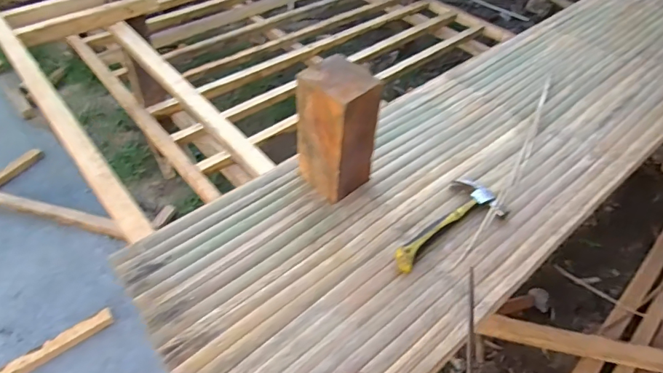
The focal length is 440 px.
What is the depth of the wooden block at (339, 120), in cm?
82.1
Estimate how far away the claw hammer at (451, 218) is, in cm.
82.0
